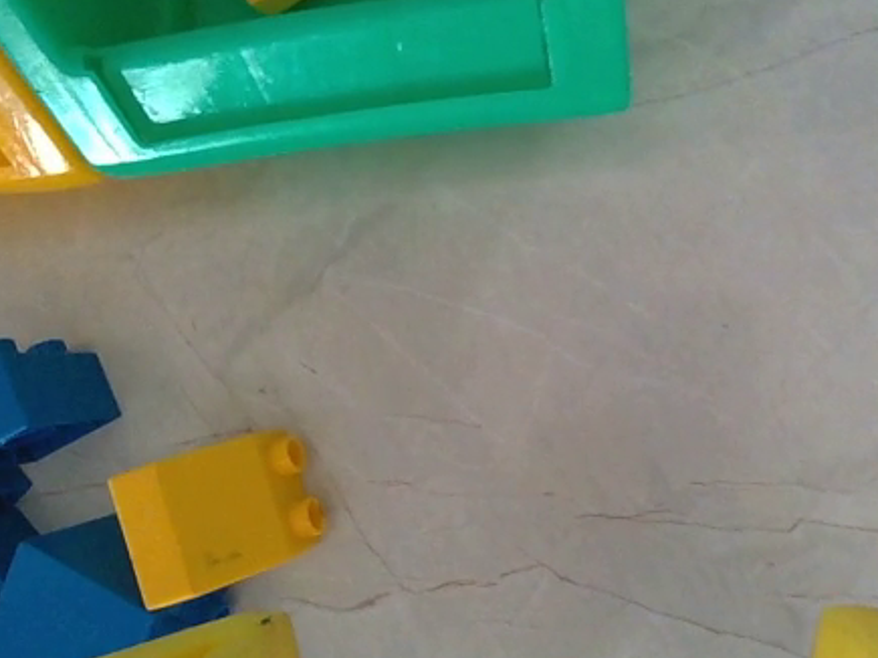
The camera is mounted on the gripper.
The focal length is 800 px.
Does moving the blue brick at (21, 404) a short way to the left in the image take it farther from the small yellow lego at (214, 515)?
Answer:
Yes.
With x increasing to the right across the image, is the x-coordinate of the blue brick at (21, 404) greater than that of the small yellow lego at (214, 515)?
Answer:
No.
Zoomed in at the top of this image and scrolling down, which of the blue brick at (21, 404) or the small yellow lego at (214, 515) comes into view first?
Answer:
The blue brick.
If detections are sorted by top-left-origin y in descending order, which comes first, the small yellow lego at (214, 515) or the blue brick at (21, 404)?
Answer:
The small yellow lego.
